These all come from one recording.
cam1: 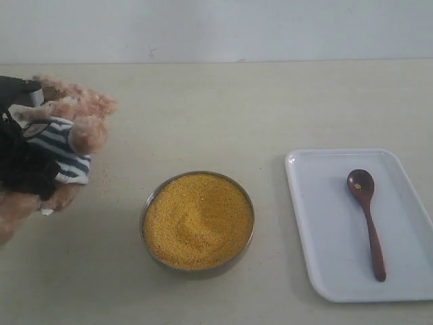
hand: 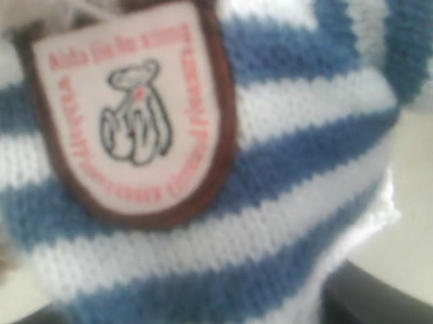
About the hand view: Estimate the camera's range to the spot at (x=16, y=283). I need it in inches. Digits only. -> 8.3
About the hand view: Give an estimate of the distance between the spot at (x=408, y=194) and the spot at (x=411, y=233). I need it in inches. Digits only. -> 1.1
